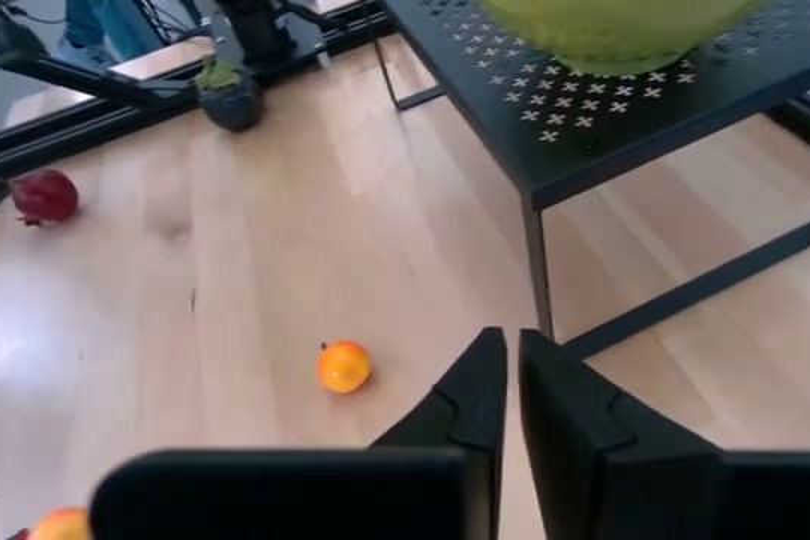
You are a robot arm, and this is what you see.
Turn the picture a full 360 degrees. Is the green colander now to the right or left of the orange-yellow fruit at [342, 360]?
Right.
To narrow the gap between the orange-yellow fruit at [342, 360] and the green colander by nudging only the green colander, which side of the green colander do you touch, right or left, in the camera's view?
Right.
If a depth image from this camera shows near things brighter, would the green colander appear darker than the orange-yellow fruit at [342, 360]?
No.
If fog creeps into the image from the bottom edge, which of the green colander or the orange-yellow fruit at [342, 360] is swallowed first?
The orange-yellow fruit.
